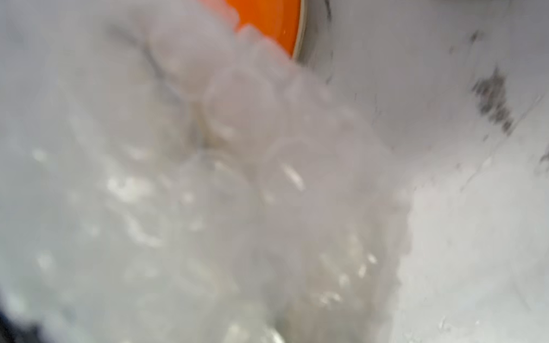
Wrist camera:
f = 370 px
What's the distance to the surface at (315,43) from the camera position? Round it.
25 cm.
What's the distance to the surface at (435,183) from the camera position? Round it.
19 cm.
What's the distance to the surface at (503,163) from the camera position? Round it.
17 cm.
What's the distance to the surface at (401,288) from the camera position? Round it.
22 cm.
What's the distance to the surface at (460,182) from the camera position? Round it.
18 cm.
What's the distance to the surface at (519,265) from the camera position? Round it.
16 cm.
